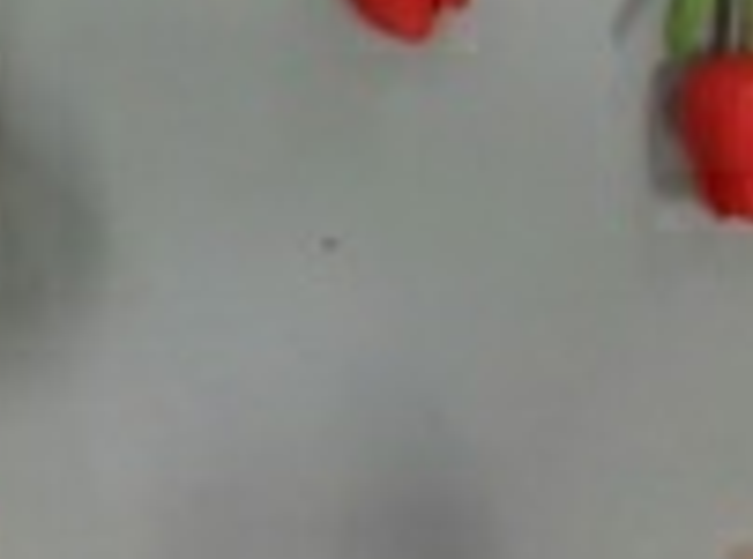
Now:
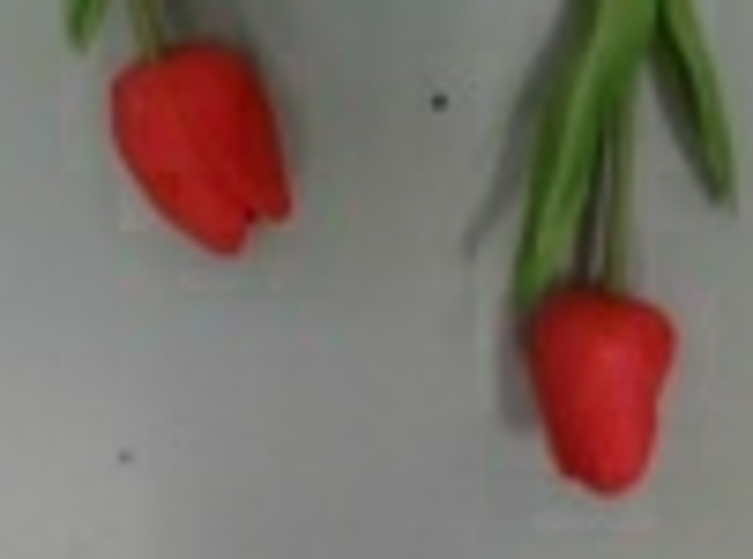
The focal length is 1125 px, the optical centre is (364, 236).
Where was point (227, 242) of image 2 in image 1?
[416, 30]
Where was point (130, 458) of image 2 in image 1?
[331, 246]
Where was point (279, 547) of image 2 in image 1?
[460, 323]
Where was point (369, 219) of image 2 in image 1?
[530, 13]
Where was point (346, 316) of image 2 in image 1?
[513, 104]
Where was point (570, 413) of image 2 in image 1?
[719, 156]
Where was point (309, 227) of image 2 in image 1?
[479, 23]
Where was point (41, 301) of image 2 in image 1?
[255, 107]
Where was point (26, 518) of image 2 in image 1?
[246, 305]
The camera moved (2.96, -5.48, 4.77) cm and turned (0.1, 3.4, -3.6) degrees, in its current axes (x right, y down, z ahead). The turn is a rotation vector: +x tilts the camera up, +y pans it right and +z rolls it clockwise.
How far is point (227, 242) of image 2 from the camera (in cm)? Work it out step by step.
Match in image 1: (416, 30)
Lens distortion: small
Without the rotation = (416, 30) rotated by (-0.1, -3.4, 3.6) degrees = (362, 34)
Parallax in y = 34 - 242 = -208 px
Pixels from centre = 34 - 236 = -202 px
Depth = (focal length * move down - pixels from centre * move ahead) / parallax = (1125 * (-5.48) - (-202) * 4.77) / (-208) = (-6165 - (-963.54)) / (-208) = -5201.46 / (-208) = 25.0 cm
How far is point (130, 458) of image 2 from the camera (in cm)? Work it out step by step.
Match in image 1: (331, 246)
Lens distortion: small
Without the rotation = (331, 246) rotated by (-0.1, -3.4, 3.6) degrees = (263, 244)
Parallax in y = 244 - 458 = -214 px
Pixels from centre = 244 - 236 = 8 px
Depth = (focal length * move down - pixels from centre * move ahead) / parallax = (1125 * (-5.48) - 8 * 4.77) / (-214) = (-6165 - 38.16) / (-214) = -6203.16 / (-214) = 29.0 cm
